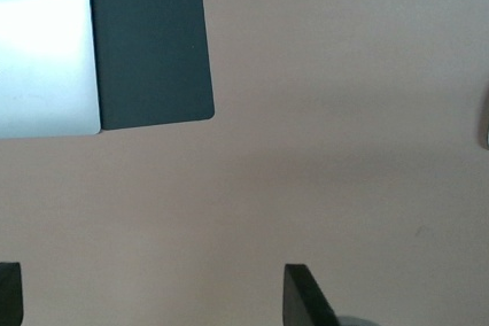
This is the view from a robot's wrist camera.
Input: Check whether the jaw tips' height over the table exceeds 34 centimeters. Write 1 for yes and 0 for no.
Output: 1
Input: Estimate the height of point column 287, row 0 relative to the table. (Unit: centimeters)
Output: Approx. 0.0 centimeters
